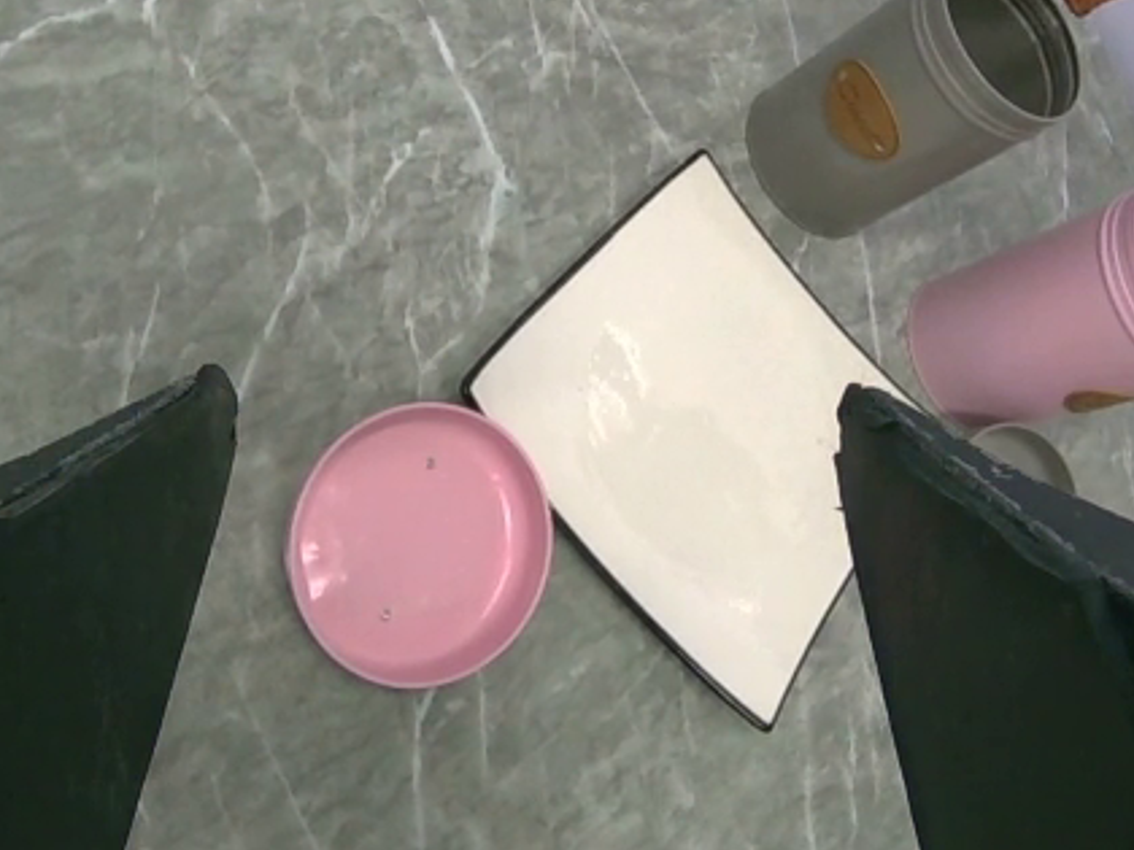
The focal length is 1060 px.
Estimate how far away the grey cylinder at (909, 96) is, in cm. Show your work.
Physical span ~ 9.5 cm
Opposite edges: (867, 20), (954, 176)
Span in pixels = sqrt((954 - 867)**2 + (176 - 20)**2) = 179 px
Depth = focal length * physical span / span in pixels = 1060 * 9.5 / 179 = 56.3 cm
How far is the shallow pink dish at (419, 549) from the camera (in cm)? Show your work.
Physical span ~ 11.3 cm
Opposite edges: (321, 644), (517, 448)
Span in pixels = sqrt((517 - 321)**2 + (644 - 448)**2) = 277 px
Depth = focal length * physical span / span in pixels = 1060 * 11.3 / 277 = 43.2 cm
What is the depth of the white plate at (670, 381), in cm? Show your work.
Physical span ~ 21.2 cm
Opposite edges: (576, 267), (838, 590)
Span in pixels = sqrt((838 - 576)**2 + (590 - 267)**2) = 416 px
Depth = focal length * physical span / span in pixels = 1060 * 21.2 / 416 = 54.0 cm
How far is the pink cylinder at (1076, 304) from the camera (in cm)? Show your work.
Physical span ~ 9.9 cm
Opposite edges: (1052, 231), (1109, 402)
Span in pixels = sqrt((1109 - 1052)**2 + (402 - 231)**2) = 180 px
Depth = focal length * physical span / span in pixels = 1060 * 9.9 / 180 = 58.3 cm
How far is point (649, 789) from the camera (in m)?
0.469
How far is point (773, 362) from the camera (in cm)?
57.3
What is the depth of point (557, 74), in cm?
58.3
